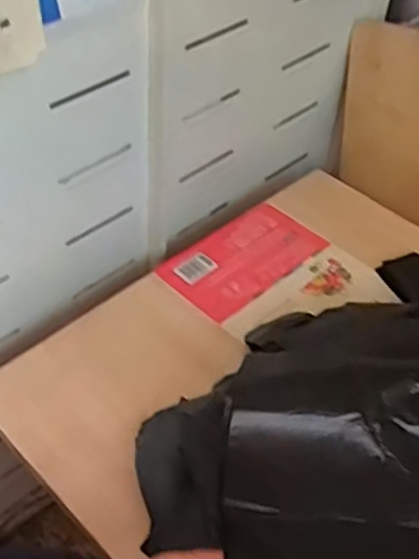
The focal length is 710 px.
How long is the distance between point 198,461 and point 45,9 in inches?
14.06

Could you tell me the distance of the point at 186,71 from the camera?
690 mm

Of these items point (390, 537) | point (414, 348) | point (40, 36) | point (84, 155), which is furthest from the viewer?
point (84, 155)

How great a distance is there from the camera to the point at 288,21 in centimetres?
76.7

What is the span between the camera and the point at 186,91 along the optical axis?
705 millimetres

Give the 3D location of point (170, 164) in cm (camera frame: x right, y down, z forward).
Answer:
(-4.2, -12.1, 74.8)

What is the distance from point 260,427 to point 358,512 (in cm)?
8.7

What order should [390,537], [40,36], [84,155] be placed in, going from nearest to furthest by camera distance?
[390,537] < [40,36] < [84,155]

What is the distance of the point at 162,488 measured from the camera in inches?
20.63

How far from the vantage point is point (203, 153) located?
78.5cm

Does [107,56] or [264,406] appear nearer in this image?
[264,406]

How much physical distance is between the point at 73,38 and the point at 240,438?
34.2 cm

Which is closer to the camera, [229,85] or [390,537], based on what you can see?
[390,537]

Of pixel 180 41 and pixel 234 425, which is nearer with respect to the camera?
pixel 234 425

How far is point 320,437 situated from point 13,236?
0.33 meters

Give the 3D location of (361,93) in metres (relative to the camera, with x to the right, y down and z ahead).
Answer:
(0.184, -0.227, 0.880)

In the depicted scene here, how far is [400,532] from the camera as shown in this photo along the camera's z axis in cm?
47.6

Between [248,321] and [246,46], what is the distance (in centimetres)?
28.4

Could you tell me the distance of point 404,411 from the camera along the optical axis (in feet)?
1.74

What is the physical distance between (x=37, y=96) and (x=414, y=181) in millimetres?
463

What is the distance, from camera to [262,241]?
0.79m

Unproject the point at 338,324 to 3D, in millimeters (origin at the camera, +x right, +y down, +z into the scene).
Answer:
(113, 39, 635)

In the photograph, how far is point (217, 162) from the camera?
2.676 ft
